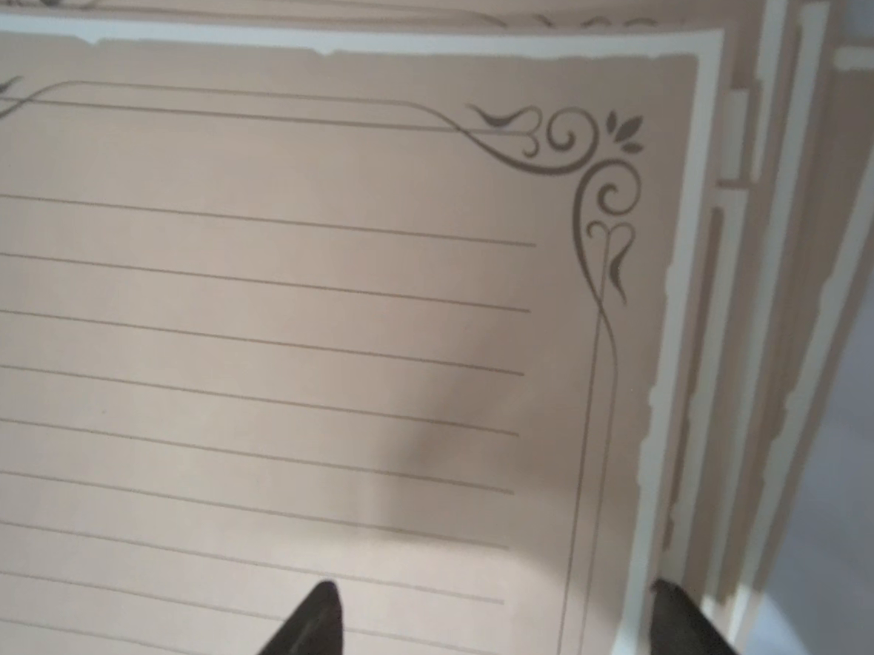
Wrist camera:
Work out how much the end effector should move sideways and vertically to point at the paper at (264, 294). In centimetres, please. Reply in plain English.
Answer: The gripper is lined up with the paper at (264, 294) once it moves 4.8 cm to the left and 4.6 cm up.
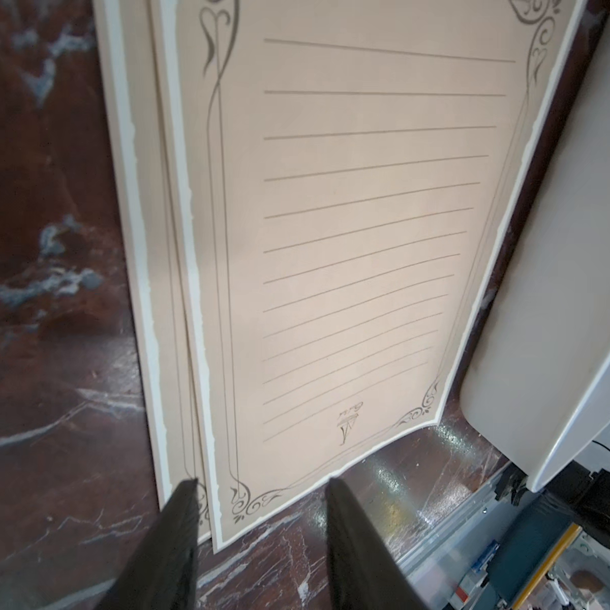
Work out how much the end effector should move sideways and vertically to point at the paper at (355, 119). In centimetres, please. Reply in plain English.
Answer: The gripper is lined up with the paper at (355, 119) once it moves 3.3 cm to the right and 8.8 cm up.
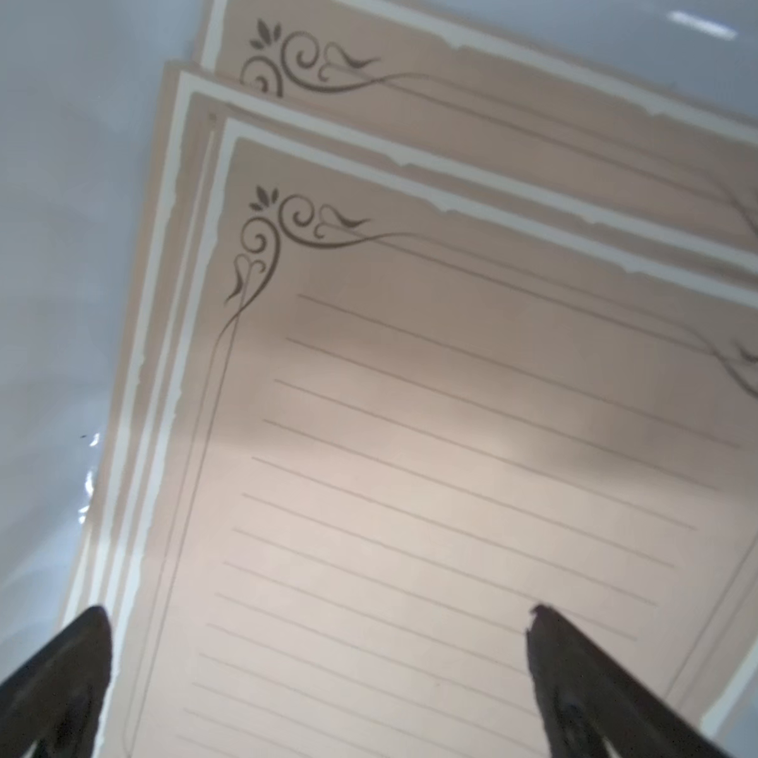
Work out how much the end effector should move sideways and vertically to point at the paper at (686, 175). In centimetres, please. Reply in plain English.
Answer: The gripper is lined up with the paper at (686, 175) once it moves 8.7 cm to the right and 8.4 cm up.
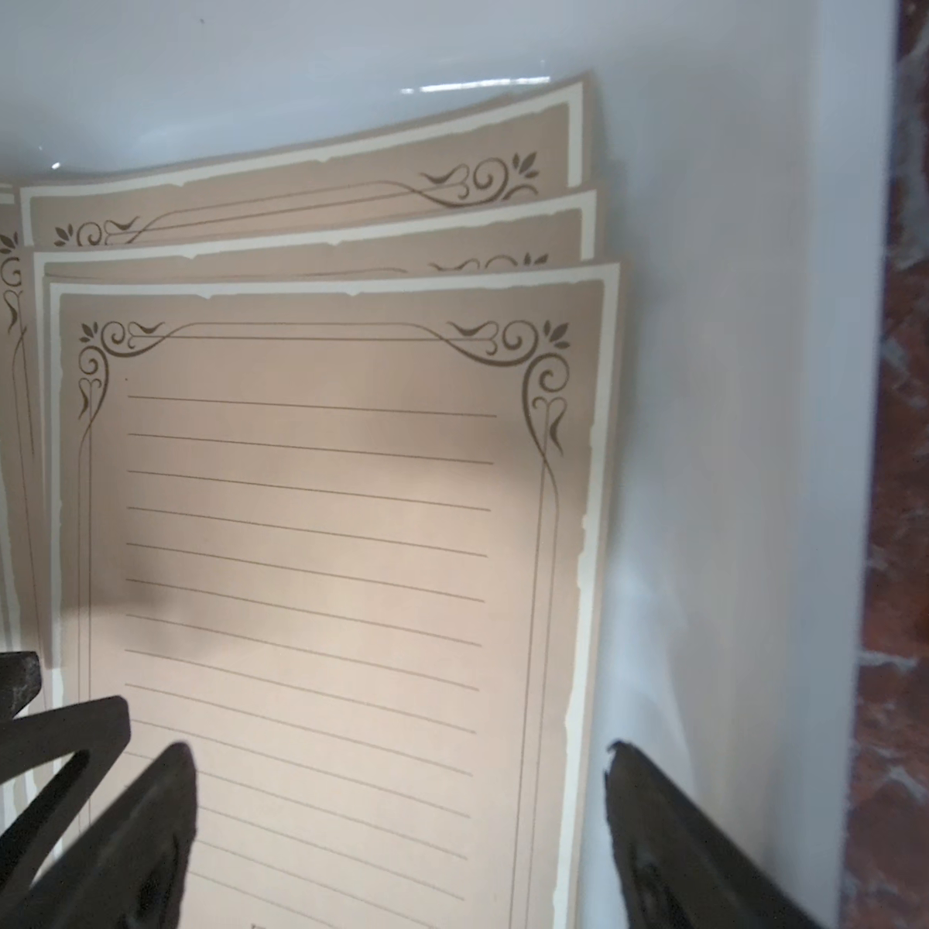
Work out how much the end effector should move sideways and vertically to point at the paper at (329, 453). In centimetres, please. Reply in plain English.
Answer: The gripper is lined up with the paper at (329, 453) once it moves 2.2 cm to the left and 2.1 cm up.
